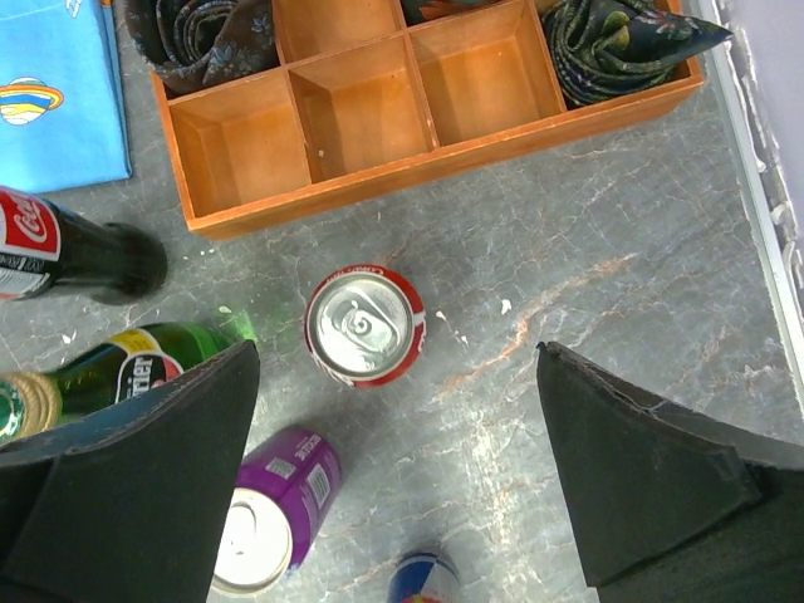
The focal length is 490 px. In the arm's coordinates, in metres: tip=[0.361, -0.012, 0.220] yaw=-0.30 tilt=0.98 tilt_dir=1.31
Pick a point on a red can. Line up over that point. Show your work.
Red can: at (364, 320)
Going straight down, the gripper lands at: (409, 353)
Offset right in the image ~ -0.022 m
Offset up in the image ~ 0.016 m
Image right, in the arm's axes = (cos(yaw), sin(yaw)) = (cos(-0.30), sin(-0.30)) = (0.955, -0.296)
Image up, in the arm's axes = (-sin(yaw), cos(yaw)) = (0.296, 0.955)
Move = offset right * image right + offset up * image up = -0.022 * (0.955, -0.296) + 0.016 * (0.296, 0.955) = (-0.016, 0.022) m
Goal = tip + move = (0.361, -0.012) + (-0.016, 0.022) = (0.345, 0.010) m
Length of the move = sqrt((-0.016)**2 + 0.022**2) = 0.027 m
Lined up to begin with (within 0.02 m)? 0.027 >= 0.02, so no
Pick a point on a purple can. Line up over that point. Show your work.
Purple can: at (289, 478)
Going straight down, the gripper lands at: (409, 353)
Offset right in the image ~ -0.066 m
Offset up in the image ~ -0.068 m
Image right, in the arm's axes = (cos(yaw), sin(yaw)) = (cos(-0.30), sin(-0.30)) = (0.955, -0.296)
Image up, in the arm's axes = (-sin(yaw), cos(yaw)) = (0.296, 0.955)
Move = offset right * image right + offset up * image up = -0.066 * (0.955, -0.296) + (-0.068) * (0.296, 0.955) = (-0.083, -0.045) m
Goal = tip + move = (0.361, -0.012) + (-0.083, -0.045) = (0.278, -0.057) m
Length of the move = sqrt((-0.083)**2 + (-0.045)**2) = 0.094 m
Lined up to begin with (within 0.02 m)? 0.094 >= 0.02, so no
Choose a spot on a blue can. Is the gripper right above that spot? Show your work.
Blue can: at (425, 578)
Going straight down, the gripper lands at: (409, 353)
Offset right in the image ~ 0.006 m
Offset up in the image ~ -0.144 m
Image right, in the arm's axes = (cos(yaw), sin(yaw)) = (cos(-0.30), sin(-0.30)) = (0.955, -0.296)
Image up, in the arm's axes = (-sin(yaw), cos(yaw)) = (0.296, 0.955)
Move = offset right * image right + offset up * image up = 0.006 * (0.955, -0.296) + (-0.144) * (0.296, 0.955) = (-0.037, -0.139) m
Goal = tip + move = (0.361, -0.012) + (-0.037, -0.139) = (0.324, -0.151) m
Length of the move = sqrt((-0.037)**2 + (-0.139)**2) = 0.144 m
Lined up (within 0.02 m)? 0.144 >= 0.02, so no
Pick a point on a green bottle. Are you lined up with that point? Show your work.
Green bottle: at (141, 358)
Going straight down, the gripper lands at: (409, 353)
Offset right in the image ~ -0.134 m
Offset up in the image ~ -0.003 m
Image right, in the arm's axes = (cos(yaw), sin(yaw)) = (cos(-0.30), sin(-0.30)) = (0.955, -0.296)
Image up, in the arm's axes = (-sin(yaw), cos(yaw)) = (0.296, 0.955)
Move = offset right * image right + offset up * image up = -0.134 * (0.955, -0.296) + (-0.003) * (0.296, 0.955) = (-0.129, 0.037) m
Goal = tip + move = (0.361, -0.012) + (-0.129, 0.037) = (0.232, 0.025) m
Length of the move = sqrt((-0.129)**2 + 0.037**2) = 0.134 m
Lined up (within 0.02 m)? 0.134 >= 0.02, so no
